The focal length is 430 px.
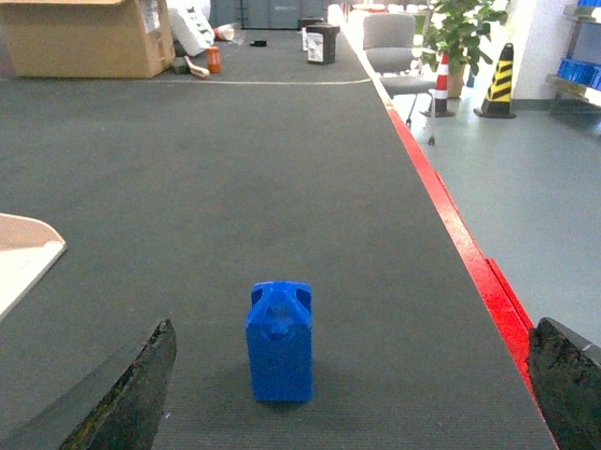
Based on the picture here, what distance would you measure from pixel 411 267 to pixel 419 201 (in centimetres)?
18.9

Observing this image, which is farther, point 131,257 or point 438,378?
point 131,257

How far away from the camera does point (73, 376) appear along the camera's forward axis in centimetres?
35.9

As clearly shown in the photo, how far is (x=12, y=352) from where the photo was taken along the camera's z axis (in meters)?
0.39

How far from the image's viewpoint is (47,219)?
61.1cm

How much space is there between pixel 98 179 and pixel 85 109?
0.51 meters

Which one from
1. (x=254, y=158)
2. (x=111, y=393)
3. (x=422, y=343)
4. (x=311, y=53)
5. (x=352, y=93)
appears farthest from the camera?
(x=311, y=53)

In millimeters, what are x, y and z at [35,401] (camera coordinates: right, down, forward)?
(-211, 140, 337)

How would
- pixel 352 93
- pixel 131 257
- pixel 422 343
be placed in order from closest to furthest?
pixel 422 343, pixel 131 257, pixel 352 93

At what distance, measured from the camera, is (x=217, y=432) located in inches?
12.21

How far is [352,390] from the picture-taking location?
0.34 m

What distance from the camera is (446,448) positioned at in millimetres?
296

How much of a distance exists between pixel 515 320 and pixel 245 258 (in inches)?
11.85

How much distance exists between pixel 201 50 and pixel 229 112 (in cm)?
94.9

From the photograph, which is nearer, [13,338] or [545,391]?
[545,391]

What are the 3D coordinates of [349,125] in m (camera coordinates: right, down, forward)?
(0.115, -0.233, 1.005)

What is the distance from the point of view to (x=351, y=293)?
0.46 meters

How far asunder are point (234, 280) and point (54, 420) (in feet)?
1.35

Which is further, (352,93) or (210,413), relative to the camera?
(352,93)

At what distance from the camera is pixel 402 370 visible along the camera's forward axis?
358 mm

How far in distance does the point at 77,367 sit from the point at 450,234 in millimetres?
457

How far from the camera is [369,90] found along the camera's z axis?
1.29 m

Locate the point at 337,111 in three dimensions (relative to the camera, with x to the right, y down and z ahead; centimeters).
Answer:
(9.6, -29.1, 110.3)
